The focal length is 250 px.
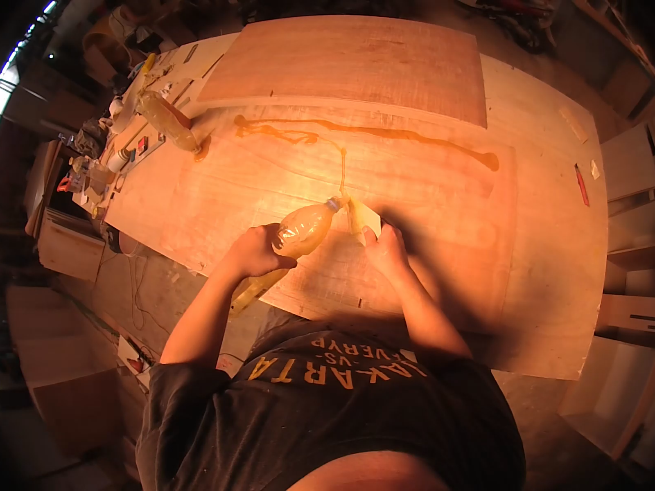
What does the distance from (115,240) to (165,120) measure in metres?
1.475

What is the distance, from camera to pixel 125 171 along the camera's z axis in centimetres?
97.0

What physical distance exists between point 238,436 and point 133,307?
2555mm

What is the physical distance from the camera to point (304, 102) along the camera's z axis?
796mm

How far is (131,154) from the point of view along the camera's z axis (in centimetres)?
96.6

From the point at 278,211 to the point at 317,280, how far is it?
0.238 m

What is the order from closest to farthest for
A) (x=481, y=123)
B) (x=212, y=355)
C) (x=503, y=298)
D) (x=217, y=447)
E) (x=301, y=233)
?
(x=217, y=447) → (x=212, y=355) → (x=301, y=233) → (x=503, y=298) → (x=481, y=123)

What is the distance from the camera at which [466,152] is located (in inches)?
26.06

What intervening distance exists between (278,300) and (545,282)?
2.792 feet

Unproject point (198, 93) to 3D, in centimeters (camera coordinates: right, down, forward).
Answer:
(-62.1, -72.4, 92.6)

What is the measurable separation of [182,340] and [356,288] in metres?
0.466

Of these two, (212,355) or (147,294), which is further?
(147,294)

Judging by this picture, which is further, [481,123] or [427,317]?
[481,123]

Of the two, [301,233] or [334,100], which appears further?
[334,100]

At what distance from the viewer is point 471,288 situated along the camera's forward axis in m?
0.607

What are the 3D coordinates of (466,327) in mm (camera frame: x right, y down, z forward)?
(387, 228, 601)

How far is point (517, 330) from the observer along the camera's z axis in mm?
565

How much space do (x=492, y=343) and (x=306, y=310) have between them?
0.563m

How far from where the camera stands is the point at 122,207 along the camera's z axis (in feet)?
3.084

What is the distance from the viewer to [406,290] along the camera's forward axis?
440 mm

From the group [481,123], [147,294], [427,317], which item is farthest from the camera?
[147,294]

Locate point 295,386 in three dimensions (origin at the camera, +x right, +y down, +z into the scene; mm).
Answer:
(-34, 147, 232)

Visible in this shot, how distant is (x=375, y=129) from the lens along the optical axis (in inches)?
28.41
